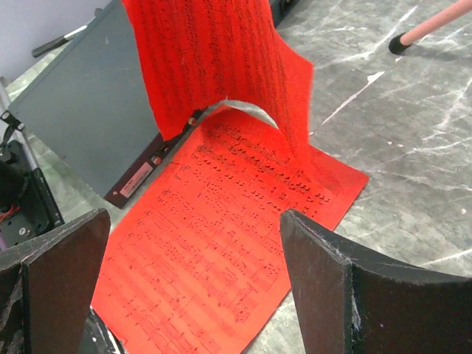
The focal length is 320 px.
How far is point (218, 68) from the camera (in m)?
0.33
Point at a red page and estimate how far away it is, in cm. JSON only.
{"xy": [192, 285], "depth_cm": 34.3}
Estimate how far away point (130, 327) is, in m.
0.34
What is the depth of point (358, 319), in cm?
7.5
